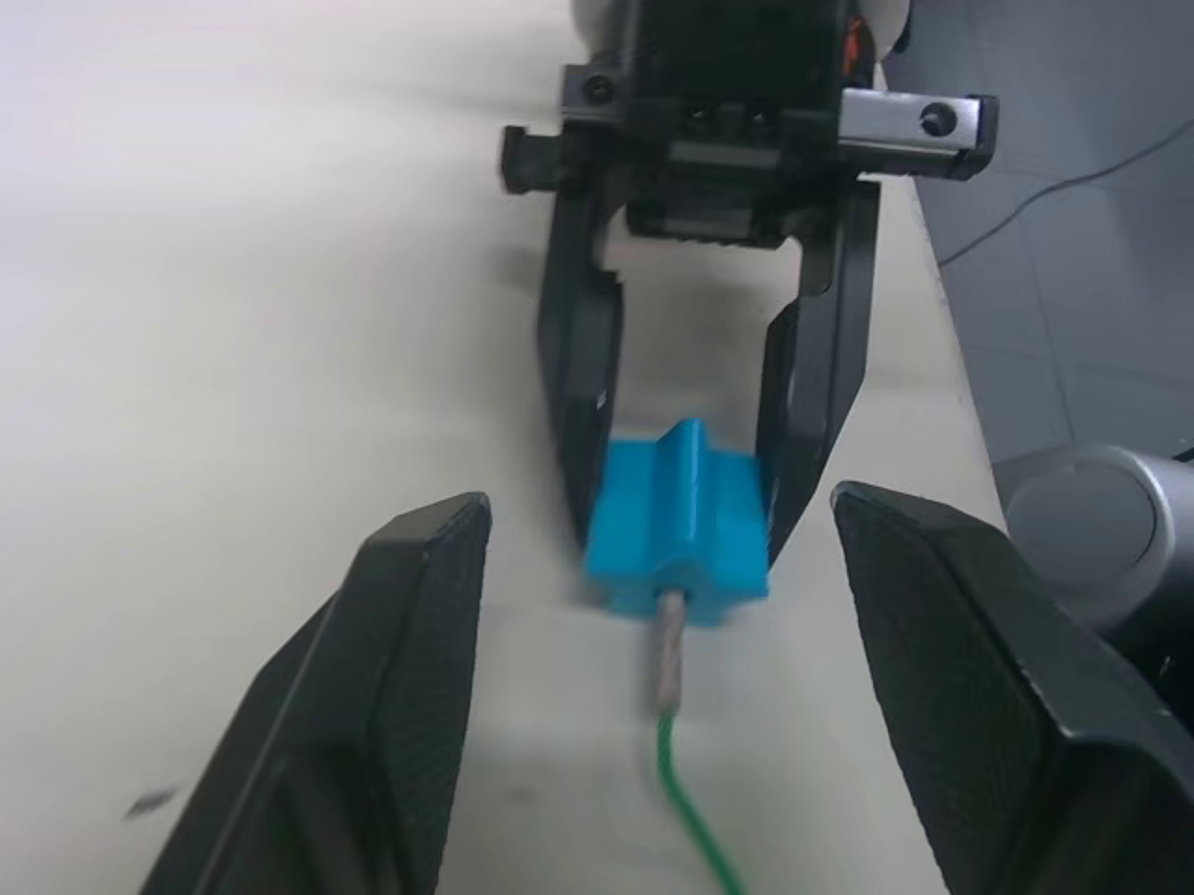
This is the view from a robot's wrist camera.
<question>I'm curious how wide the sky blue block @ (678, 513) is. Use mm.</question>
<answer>About 32 millimetres.</answer>
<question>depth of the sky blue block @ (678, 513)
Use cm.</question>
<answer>About 13.2 centimetres.</answer>
